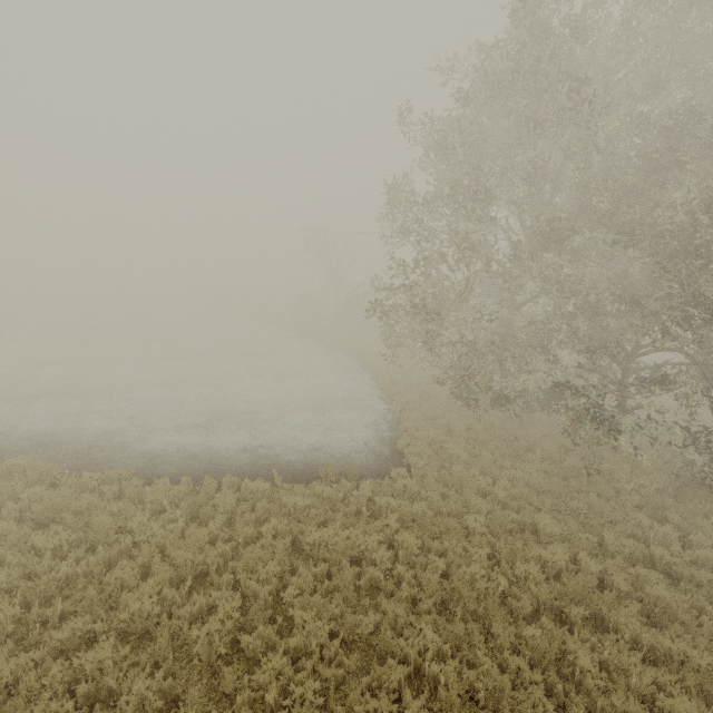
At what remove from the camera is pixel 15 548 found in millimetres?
6508

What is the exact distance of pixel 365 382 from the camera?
21141 mm

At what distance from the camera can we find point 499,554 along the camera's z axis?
8156 millimetres

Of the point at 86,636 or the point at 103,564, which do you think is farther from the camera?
the point at 103,564

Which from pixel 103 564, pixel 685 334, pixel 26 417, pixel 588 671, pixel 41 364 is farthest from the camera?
pixel 41 364

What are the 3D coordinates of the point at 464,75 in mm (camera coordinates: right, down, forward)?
(4005, -10480, 13281)

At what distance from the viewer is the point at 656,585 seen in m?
7.36

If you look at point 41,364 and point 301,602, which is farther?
point 41,364

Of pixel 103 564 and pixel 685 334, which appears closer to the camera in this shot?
pixel 103 564

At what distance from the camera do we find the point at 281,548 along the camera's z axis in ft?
23.0

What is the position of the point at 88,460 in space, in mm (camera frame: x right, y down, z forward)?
(-7721, 3002, 10273)

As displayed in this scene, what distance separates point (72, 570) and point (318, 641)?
4631 millimetres

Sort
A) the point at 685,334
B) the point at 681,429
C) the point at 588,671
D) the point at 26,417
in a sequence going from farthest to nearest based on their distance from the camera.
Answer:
the point at 26,417 → the point at 681,429 → the point at 685,334 → the point at 588,671

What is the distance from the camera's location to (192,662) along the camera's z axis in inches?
212

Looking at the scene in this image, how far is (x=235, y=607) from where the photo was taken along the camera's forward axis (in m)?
5.99

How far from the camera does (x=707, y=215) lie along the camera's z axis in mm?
8984

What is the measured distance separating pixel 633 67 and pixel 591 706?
1706 cm

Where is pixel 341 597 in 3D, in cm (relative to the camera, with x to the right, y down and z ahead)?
(-27, 439, 648)

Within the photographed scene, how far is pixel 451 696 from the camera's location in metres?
4.73

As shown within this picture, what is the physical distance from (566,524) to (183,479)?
10.1 m

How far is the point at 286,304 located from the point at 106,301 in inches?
907

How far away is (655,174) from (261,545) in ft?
44.5
